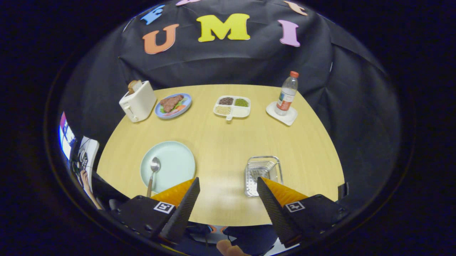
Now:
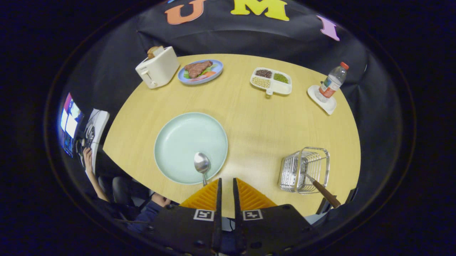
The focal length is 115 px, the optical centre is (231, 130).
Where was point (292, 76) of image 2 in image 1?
[252, 99]
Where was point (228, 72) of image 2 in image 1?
[196, 104]
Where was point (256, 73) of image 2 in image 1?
[219, 102]
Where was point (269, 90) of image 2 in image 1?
[228, 116]
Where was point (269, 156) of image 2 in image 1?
[232, 170]
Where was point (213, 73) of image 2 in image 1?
[184, 106]
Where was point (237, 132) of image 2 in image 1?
[203, 154]
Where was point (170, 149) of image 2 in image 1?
[153, 171]
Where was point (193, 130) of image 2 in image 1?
[169, 155]
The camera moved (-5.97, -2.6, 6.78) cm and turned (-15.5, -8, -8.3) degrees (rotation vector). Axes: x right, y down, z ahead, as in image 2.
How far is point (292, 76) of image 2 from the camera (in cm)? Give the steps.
In image 1: (252, 99)
Lens distortion: too large to triangulate
Estimated depth ≈ 42.7 cm
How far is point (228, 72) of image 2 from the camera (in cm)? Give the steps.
In image 1: (196, 104)
Lens distortion: too large to triangulate
Estimated depth ≈ 45.4 cm
